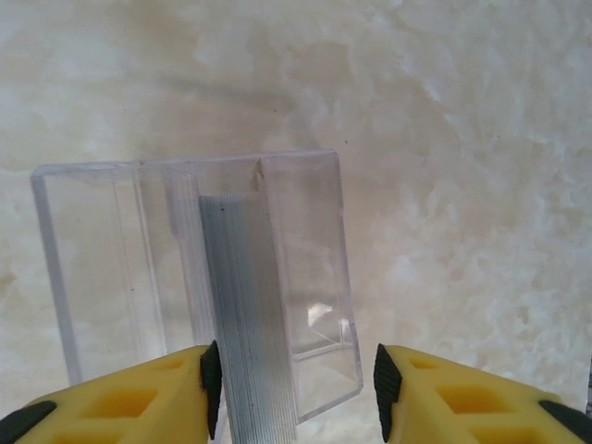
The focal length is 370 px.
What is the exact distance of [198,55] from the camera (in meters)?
0.168

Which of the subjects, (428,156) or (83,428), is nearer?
(83,428)

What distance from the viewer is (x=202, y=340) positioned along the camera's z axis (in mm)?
174

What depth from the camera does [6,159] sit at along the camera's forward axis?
0.144 m

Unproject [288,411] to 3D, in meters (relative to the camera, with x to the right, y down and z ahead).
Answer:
(-0.004, 0.093, 0.181)

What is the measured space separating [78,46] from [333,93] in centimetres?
11.9

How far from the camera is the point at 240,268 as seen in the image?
167mm

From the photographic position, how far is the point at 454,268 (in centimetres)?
22.8

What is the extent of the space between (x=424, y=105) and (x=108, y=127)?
6.69 inches

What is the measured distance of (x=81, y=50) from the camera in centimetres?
15.2

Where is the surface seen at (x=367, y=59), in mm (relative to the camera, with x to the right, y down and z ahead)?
(40, -92, 200)

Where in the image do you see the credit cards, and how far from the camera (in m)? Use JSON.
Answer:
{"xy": [245, 305], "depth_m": 0.166}

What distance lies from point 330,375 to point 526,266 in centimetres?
16.0

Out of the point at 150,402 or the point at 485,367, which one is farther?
the point at 485,367

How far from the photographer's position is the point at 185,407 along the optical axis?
68 millimetres

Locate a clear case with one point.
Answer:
(102,259)

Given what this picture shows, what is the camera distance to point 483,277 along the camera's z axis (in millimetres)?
237

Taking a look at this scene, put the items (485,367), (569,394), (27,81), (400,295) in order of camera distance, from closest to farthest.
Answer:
(27,81), (400,295), (485,367), (569,394)

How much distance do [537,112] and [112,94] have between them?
264 millimetres
